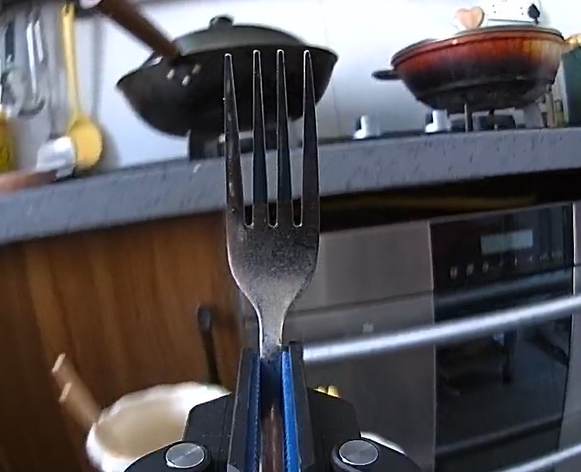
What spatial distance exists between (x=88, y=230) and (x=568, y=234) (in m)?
0.530

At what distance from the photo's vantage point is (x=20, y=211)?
408 mm

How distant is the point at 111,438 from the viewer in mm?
230

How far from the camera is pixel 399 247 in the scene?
476 millimetres

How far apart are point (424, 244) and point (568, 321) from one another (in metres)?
0.226

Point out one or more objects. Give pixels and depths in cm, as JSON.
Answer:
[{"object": "silver fork", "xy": [273, 259], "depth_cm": 12.4}, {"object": "grey counter", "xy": [428, 166], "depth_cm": 44.1}, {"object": "oven", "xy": [536, 337], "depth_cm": 50.7}, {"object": "holder", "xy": [149, 422], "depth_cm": 25.6}]

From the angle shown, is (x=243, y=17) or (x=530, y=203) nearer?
(x=530, y=203)

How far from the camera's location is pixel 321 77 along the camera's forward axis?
2.355 ft

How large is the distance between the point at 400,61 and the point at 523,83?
0.213m

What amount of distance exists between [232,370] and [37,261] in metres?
0.232

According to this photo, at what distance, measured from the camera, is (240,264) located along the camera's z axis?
4.86 inches

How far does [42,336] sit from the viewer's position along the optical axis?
45.3 centimetres

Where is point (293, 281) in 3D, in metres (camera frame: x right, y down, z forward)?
(0.001, 0.012, 0.123)

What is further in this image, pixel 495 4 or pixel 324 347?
pixel 495 4

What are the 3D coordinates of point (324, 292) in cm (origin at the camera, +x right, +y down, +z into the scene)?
(3.4, 5.6, 47.5)

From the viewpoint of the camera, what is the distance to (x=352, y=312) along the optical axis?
0.480 m

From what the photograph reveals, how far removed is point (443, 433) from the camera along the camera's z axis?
514mm

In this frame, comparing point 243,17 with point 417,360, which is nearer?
point 417,360
